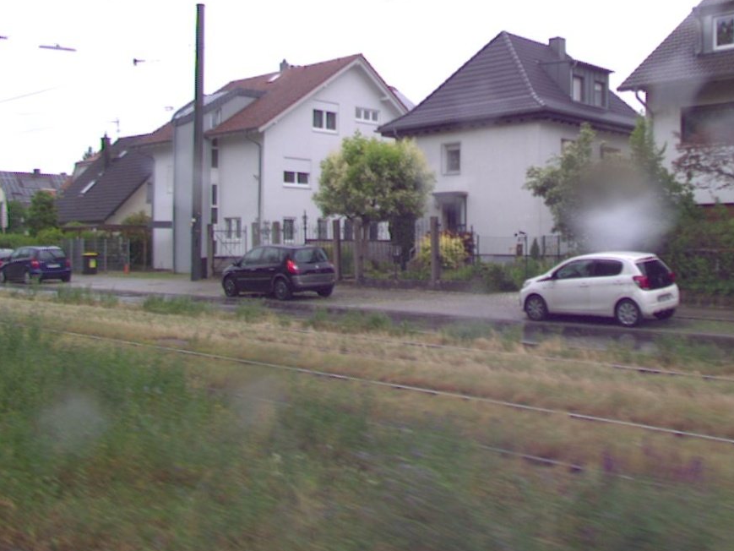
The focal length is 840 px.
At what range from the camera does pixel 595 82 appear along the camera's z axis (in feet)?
121

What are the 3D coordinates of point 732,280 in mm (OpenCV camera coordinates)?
(8676, 141, 19147)

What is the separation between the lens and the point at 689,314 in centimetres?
1970

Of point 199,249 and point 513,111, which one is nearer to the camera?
point 513,111

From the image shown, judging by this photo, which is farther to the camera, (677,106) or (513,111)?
(513,111)

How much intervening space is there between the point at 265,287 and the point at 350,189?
694cm

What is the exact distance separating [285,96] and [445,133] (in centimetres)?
1129

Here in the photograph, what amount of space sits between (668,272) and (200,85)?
24.0 metres

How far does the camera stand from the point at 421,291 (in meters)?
26.7

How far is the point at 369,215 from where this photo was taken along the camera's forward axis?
102ft

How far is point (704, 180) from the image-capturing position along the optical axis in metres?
24.4

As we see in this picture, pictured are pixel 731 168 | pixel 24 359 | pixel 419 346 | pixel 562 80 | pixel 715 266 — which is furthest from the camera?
pixel 562 80

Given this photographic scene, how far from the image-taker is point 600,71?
3634 centimetres

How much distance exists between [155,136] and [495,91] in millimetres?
22568

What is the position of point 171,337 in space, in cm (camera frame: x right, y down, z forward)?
(-324, 101, 1489)

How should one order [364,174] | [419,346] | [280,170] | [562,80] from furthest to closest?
1. [280,170]
2. [562,80]
3. [364,174]
4. [419,346]

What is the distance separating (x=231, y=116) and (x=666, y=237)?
96.6 feet

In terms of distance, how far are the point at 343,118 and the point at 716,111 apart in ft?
78.4

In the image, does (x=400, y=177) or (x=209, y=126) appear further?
(x=209, y=126)

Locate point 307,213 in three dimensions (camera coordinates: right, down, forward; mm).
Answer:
(-2951, -3100, 43273)

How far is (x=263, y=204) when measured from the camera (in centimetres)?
4159

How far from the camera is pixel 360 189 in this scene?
31.3m

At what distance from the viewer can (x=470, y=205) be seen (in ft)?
116
